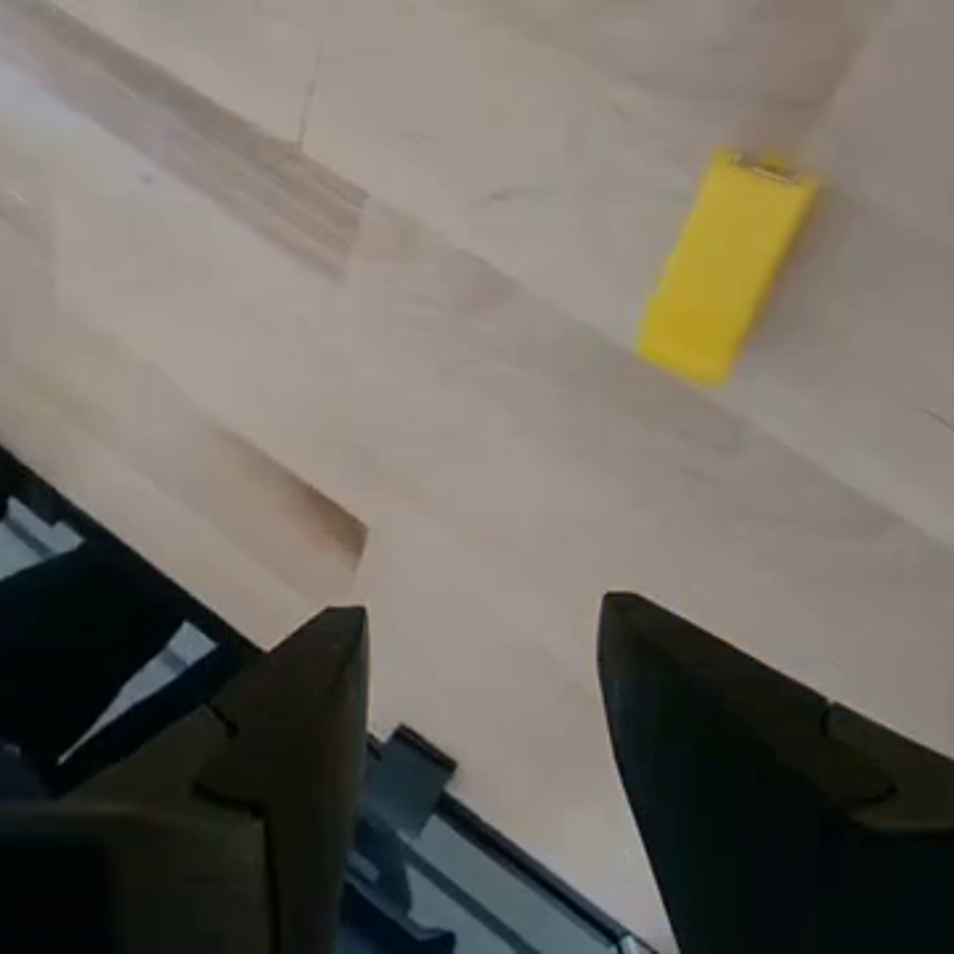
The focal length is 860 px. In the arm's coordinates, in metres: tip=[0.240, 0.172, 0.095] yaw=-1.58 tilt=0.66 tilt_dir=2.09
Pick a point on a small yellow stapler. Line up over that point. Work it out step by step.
Small yellow stapler: pixel (724, 261)
Going straight down, the gripper lands at: (684, 372)
Error right in the image ~ 0.001 m
Error up in the image ~ 0.021 m
Image right, in the arm's axes = (cos(yaw), sin(yaw)) = (cos(-1.58), sin(-1.58)) = (-0.009, -1.000)
Image up, in the arm's axes = (-sin(yaw), cos(yaw)) = (1.000, -0.009)
Move = error right * image right + error up * image up = 0.001 * (-0.009, -1.000) + 0.021 * (1.000, -0.009) = (0.021, -0.001) m
New position = tip + move = (0.240, 0.172) + (0.021, -0.001) = (0.261, 0.171) m
Length of the move = sqrt(0.021**2 + (-0.001)**2) = 0.021 m
Lined up before the move (within 0.02 m)? 0.021 >= 0.02, so no
